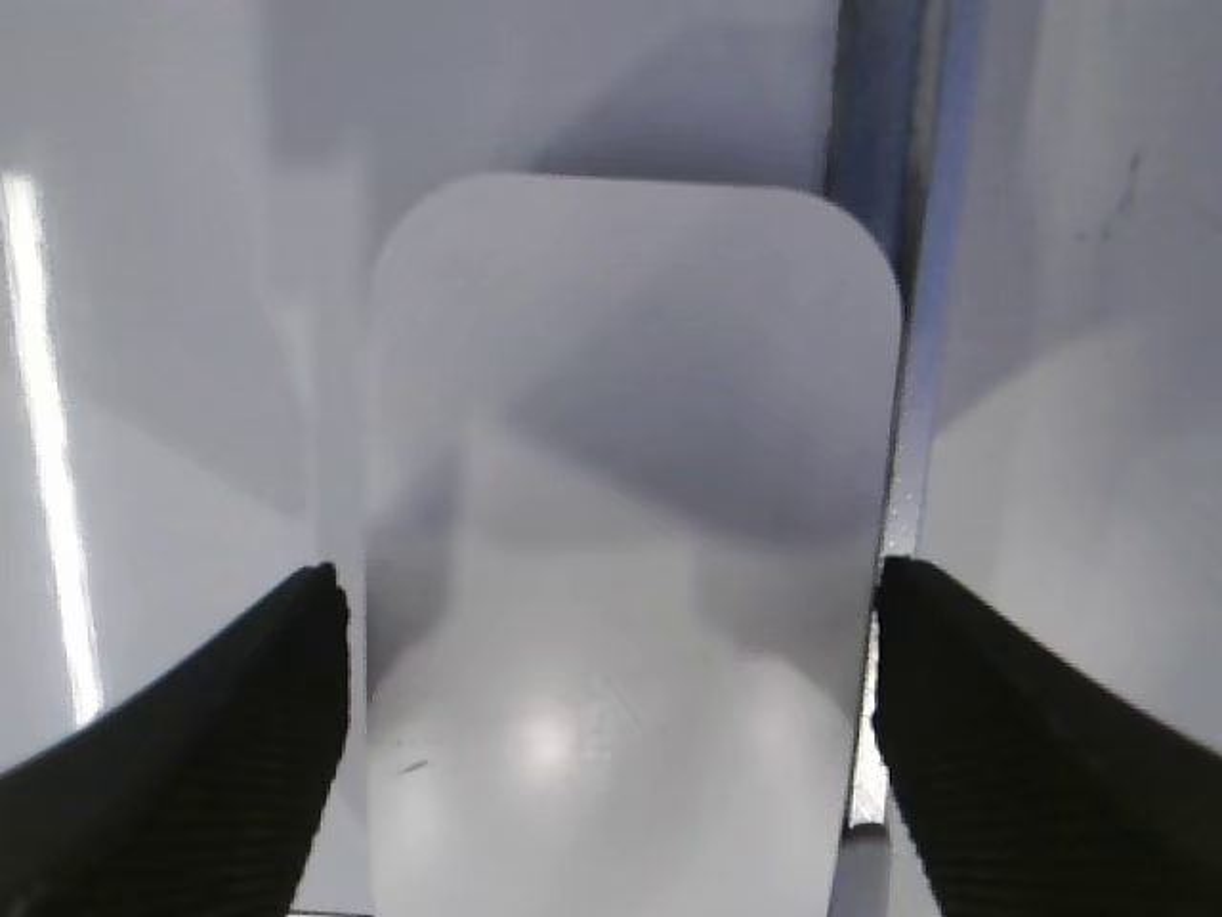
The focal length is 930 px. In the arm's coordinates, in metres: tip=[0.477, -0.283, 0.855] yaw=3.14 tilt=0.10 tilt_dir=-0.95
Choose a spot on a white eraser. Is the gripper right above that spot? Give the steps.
White eraser: pixel (631, 572)
Going straight down, the gripper lands at: (606, 620)
Offset right in the image ≈ 0.003 m
Offset up in the image ≈ 0.010 m
Image right, in the arm's axes = (cos(yaw), sin(yaw)) = (cos(3.14), sin(3.14)) = (-1.000, 0.002)
Image up, in the arm's axes = (-sin(yaw), cos(yaw)) = (-0.002, -1.000)
Move = offset right · image right + offset up · image up = 0.003 · (-1.000, 0.002) + 0.010 · (-0.002, -1.000) = (-0.003, -0.010) m
Goal = tip + move = (0.477, -0.283) + (-0.003, -0.010) = (0.474, -0.293) m
Length of the move = √((-0.003)² + (-0.010)²) = 0.010 m
Lined up (within 0.02 m)? 0.010 < 0.02, so yes
